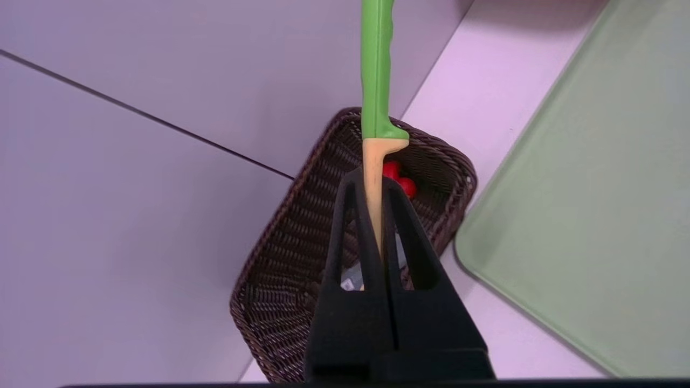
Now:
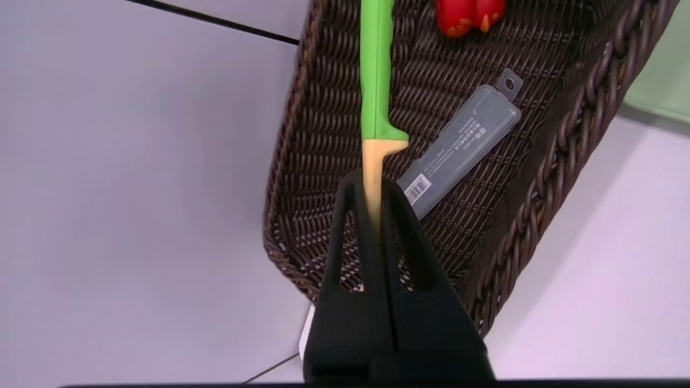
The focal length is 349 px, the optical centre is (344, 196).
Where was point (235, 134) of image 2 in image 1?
[237, 222]
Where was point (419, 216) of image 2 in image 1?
hidden
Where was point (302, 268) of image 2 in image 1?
[252, 325]
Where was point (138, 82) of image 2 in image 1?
[196, 182]
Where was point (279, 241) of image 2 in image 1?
[241, 302]
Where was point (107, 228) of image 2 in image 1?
[138, 259]
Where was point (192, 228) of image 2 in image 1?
[186, 275]
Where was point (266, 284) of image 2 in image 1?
[219, 337]
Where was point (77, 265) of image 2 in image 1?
[109, 278]
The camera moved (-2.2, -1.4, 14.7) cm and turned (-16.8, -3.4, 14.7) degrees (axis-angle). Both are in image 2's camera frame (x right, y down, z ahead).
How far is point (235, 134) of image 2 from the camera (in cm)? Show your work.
Match in image 1: (237, 222)
Lens distortion: small
Without the rotation = (237, 222) rotated by (16.8, 3.4, -14.7) degrees = (255, 144)
Parallax in x = 255 - 235 = 20 px
Pixels from centre = 255 - 344 = -89 px
Depth = (focal length × move right - pixels from centre × move ahead) / parallax = (349 × (-2.2) - (-89) × 14.7) / 20 = (-767.8 - (-1308.3)) / 20 = 540.5 / 20 = 27.0 cm
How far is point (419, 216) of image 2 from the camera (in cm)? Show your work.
Match in image 1: hidden, so can't triangulate
Estimated depth ≈ 29.1 cm
